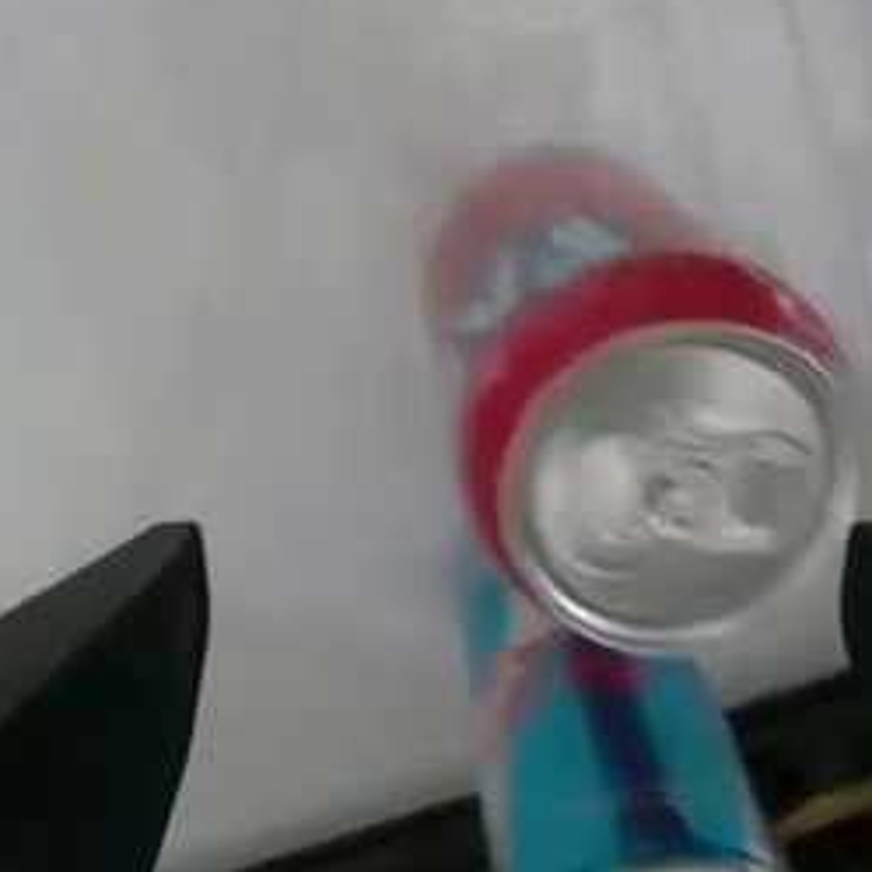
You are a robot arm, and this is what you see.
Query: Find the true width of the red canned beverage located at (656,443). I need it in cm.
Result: 5.9
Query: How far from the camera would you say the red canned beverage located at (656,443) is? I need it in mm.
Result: 170
